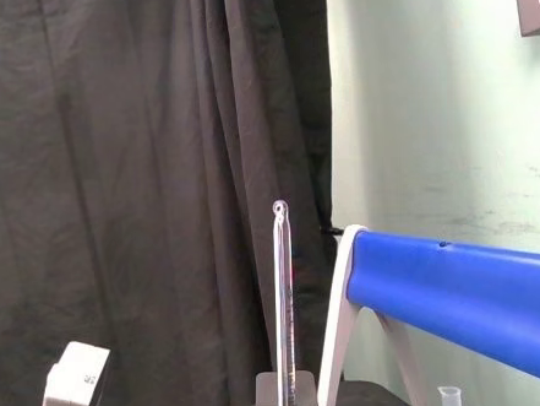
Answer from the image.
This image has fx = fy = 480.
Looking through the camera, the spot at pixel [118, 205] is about 1.137 m away.
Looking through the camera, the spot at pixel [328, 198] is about 1.159 m away.
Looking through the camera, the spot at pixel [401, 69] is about 1.020 m away.
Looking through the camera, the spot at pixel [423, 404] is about 0.524 m away.
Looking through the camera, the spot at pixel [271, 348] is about 0.917 m away.
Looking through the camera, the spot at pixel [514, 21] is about 0.736 m away.
